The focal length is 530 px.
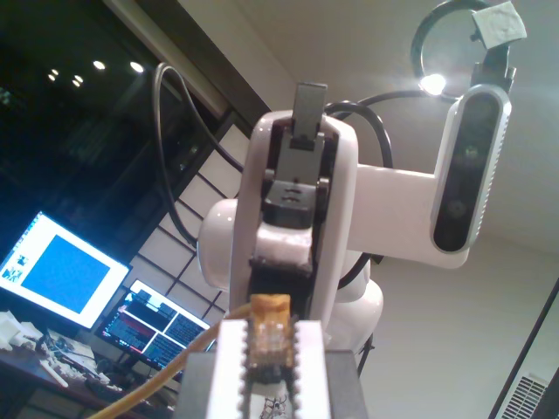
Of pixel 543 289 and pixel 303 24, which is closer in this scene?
pixel 303 24

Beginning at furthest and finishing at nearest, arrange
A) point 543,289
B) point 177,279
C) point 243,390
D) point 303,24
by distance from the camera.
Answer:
point 177,279 > point 543,289 > point 303,24 > point 243,390

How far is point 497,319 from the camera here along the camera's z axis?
3.485 meters

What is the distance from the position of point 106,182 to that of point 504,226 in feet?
8.881

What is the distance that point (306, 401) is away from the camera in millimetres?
103

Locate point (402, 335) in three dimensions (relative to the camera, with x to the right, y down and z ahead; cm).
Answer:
(83.5, 83.8, 367.2)

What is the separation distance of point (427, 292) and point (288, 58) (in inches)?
74.30

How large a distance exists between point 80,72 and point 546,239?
125.60 inches

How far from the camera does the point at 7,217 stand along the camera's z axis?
3137 mm

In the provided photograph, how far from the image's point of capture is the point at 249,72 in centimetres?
353.9

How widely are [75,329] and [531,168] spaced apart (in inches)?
99.29

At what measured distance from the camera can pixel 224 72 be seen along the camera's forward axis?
3.537 m

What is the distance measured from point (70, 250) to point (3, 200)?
1.179 meters

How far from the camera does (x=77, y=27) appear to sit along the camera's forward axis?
3307mm

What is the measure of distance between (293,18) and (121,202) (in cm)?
166.0

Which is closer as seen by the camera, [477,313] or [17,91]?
[17,91]

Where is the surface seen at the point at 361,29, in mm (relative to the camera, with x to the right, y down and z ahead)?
(434, -993, 2888)

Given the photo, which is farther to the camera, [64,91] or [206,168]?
[206,168]

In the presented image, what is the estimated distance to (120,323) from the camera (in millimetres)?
2966

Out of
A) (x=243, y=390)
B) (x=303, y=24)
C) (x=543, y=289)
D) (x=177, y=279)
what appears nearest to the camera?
(x=243, y=390)

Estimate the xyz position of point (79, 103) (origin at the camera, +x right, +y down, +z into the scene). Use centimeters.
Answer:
(-127.0, -69.7, 339.8)

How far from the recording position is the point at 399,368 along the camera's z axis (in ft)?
11.598

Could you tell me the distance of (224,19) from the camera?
340.5 centimetres
